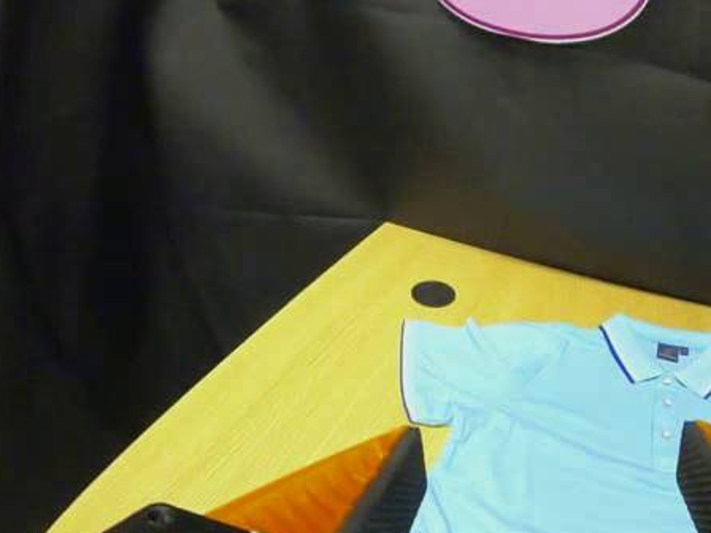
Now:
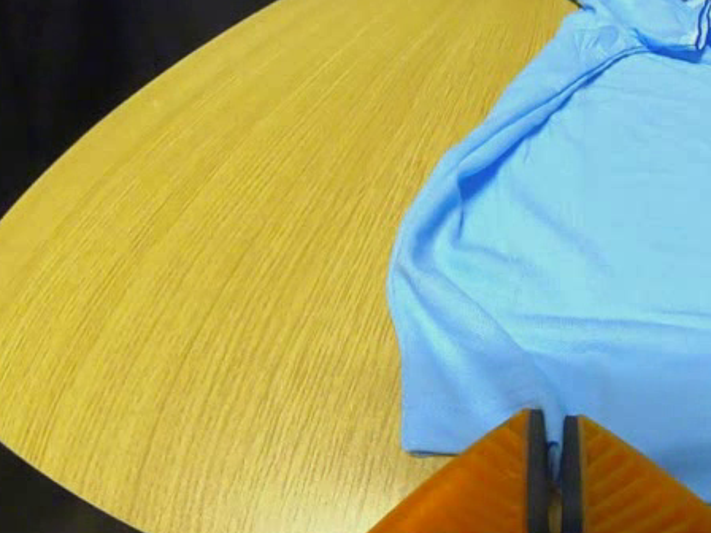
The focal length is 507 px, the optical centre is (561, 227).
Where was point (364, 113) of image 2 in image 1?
out of view
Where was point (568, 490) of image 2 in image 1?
on the gripper
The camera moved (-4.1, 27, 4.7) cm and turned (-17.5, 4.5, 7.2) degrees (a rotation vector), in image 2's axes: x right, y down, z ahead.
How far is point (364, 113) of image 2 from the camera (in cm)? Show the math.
Same point in image 1: out of view, so can't triangulate
Depth by eye ~ 27.2 cm
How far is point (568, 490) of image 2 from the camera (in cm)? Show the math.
Same point in image 1: it moves with the camera, so can't triangulate
Depth by eye ~ 10.3 cm
